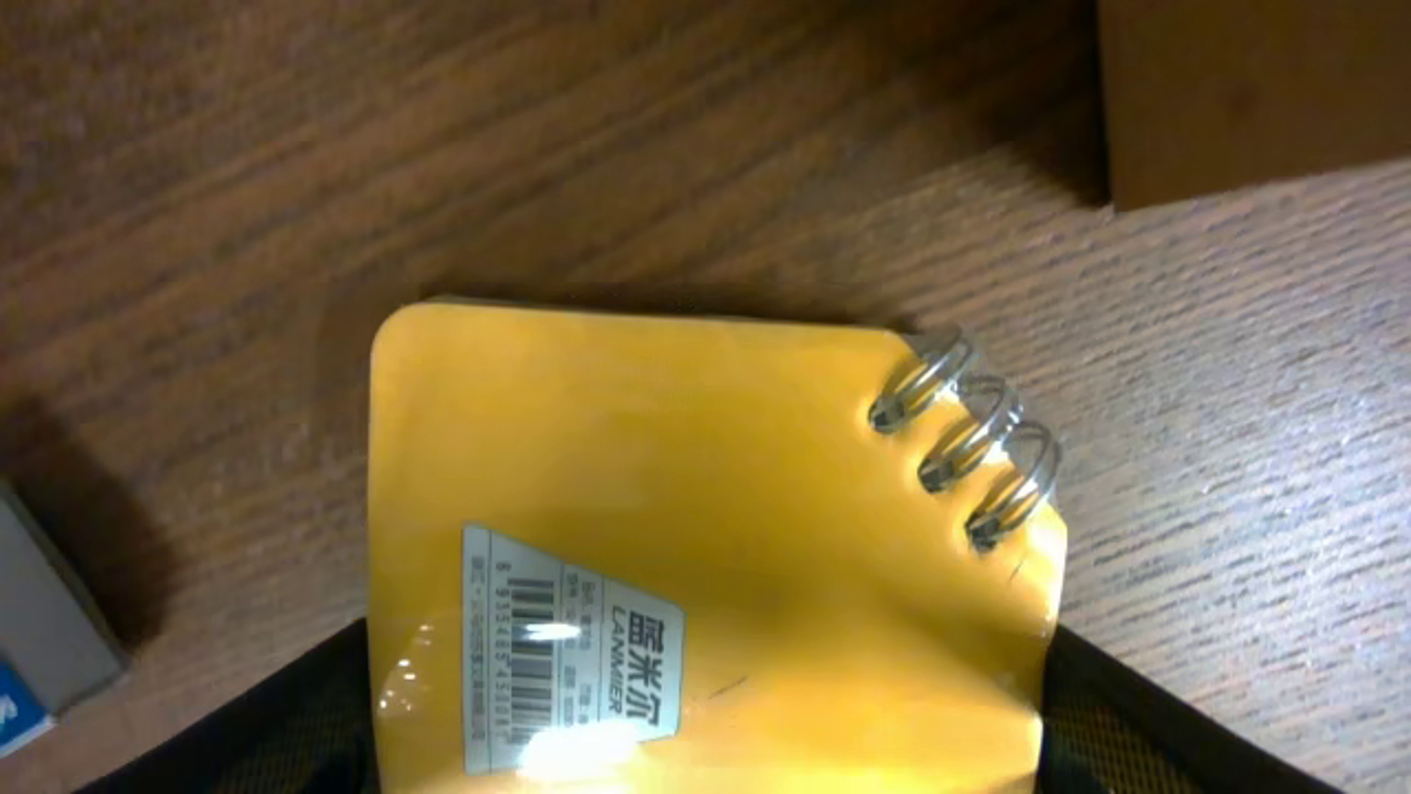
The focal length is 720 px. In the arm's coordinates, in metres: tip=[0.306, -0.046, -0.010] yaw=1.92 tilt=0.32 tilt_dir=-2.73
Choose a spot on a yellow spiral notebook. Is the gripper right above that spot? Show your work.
Yellow spiral notebook: at (717, 530)
Where the gripper would land: (701, 651)
Gap right in the picture ≈ 0.002 m
Gap up in the picture ≈ 0.022 m
Picture right, in the arm's axes = (cos(yaw), sin(yaw)) = (cos(1.92), sin(1.92)) = (-0.342, 0.940)
Picture up, in the arm's axes = (-sin(yaw), cos(yaw)) = (-0.940, -0.342)
Move = gap right × picture right + gap up × picture up = 0.002 × (-0.342, 0.940) + 0.022 × (-0.940, -0.342) = (-0.021, -0.006) m
Goal = tip + move = (0.306, -0.046) + (-0.021, -0.006) = (0.285, -0.052) m
Distance to move = √((-0.021)² + (-0.006)²) = 0.022 m
Lined up (within 0.02 m)? 0.022 ≥ 0.02, so no
